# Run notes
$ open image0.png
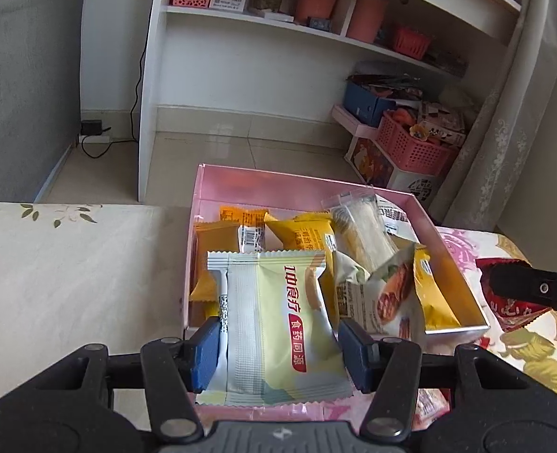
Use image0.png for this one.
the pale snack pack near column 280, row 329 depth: 0.146 metres
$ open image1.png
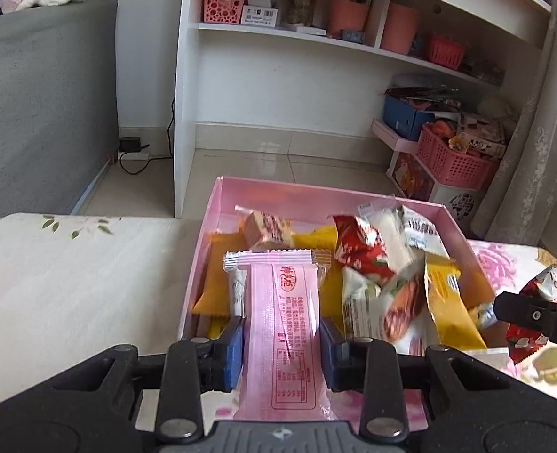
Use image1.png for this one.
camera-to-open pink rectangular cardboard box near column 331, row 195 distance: 0.357 metres
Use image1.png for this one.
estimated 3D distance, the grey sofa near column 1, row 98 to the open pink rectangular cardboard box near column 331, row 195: 0.503 metres
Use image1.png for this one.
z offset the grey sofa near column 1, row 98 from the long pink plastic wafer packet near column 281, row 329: 0.246 metres
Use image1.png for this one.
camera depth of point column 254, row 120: 1.176 metres
